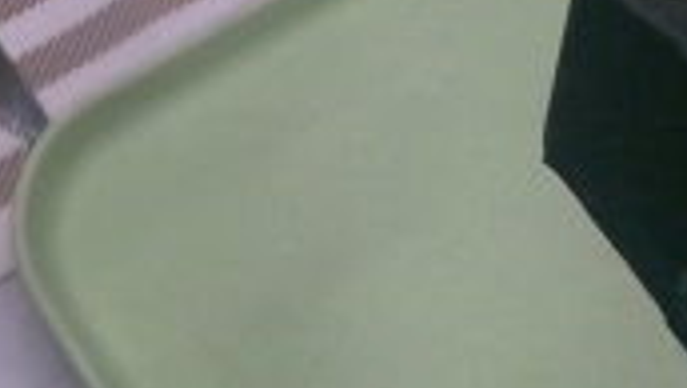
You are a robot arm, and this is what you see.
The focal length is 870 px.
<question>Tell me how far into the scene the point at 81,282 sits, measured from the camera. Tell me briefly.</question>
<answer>That's 179 mm.</answer>
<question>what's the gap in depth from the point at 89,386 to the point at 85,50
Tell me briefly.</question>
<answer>About 47 mm.</answer>
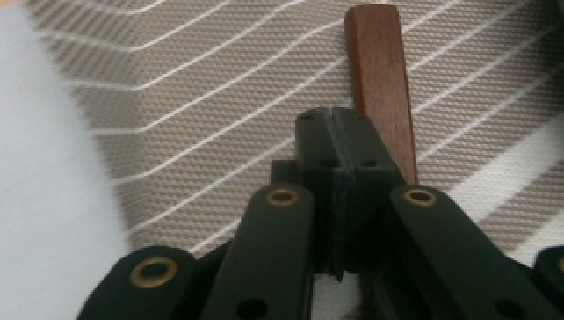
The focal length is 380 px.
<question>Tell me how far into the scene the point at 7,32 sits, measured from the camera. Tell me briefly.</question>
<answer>That's 125 mm.</answer>
